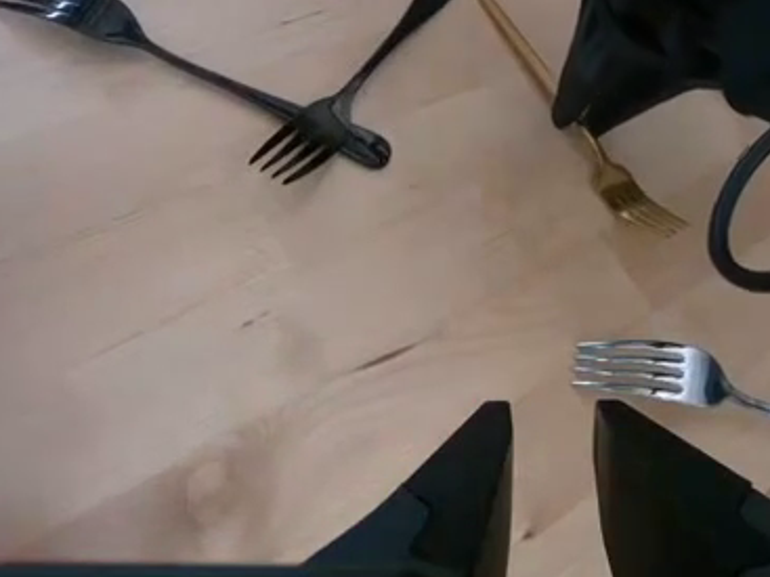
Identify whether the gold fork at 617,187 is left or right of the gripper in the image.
Right

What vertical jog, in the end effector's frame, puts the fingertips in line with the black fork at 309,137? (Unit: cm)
2.5 centimetres up

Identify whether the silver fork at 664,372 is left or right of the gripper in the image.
Right

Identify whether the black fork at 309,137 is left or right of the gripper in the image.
Left

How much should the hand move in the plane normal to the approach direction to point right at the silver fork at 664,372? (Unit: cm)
6.4 centimetres right, then 6.7 centimetres down

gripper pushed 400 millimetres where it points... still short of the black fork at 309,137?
No

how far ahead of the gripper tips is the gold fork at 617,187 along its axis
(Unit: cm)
Around 24.6 centimetres

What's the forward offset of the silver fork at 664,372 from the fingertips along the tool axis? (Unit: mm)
Around 163 millimetres

